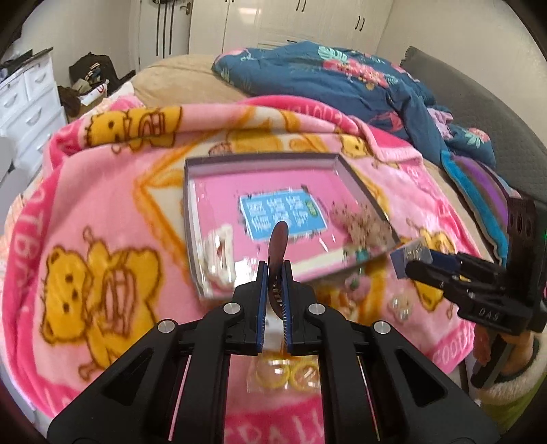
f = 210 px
**Which is farther from the spot the photo was taken from, the surface at x=386, y=93 or the surface at x=441, y=251?**
The surface at x=386, y=93

**Estimate how far from the lens the surface at x=204, y=99 is.**
58 cm

**closest to cam between the surface at x=321, y=275 and the surface at x=405, y=202?**
The surface at x=321, y=275

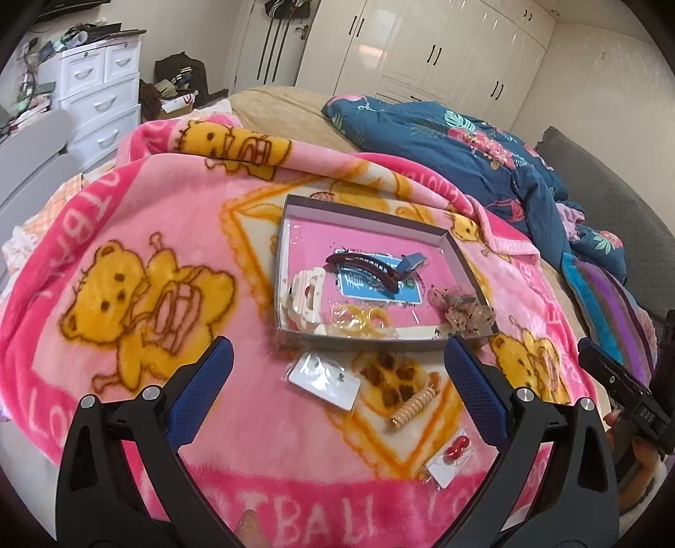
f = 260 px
**Which is farther from the spot the photo was taken from, the surface at x=418, y=315 or the surface at x=192, y=84?**
The surface at x=192, y=84

**Estimate how far from the lens the surface at x=363, y=189 is.**
52 cm

**closest to cam between the surface at x=252, y=312 and the surface at x=196, y=465?**
The surface at x=196, y=465

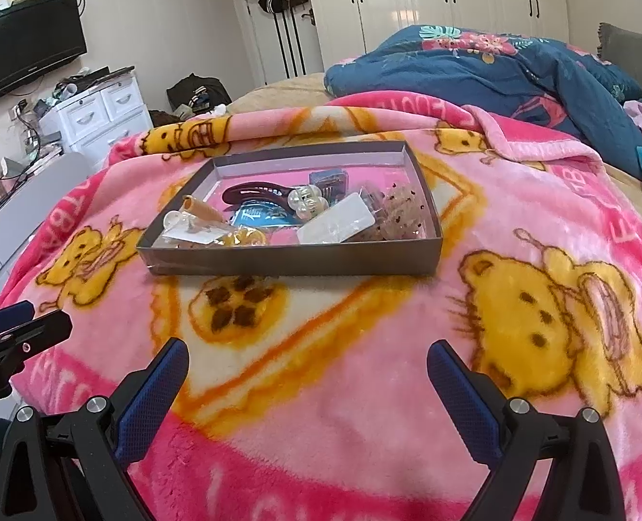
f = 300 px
**Which is farther from the spot the photo was taken from, the surface at x=307, y=283 or the surface at x=322, y=35?**
The surface at x=322, y=35

**Estimate how far from the lens the surface at x=414, y=370 is.**
18 cm

**closest to cam between the surface at x=346, y=253 and the surface at x=94, y=150?**
The surface at x=346, y=253

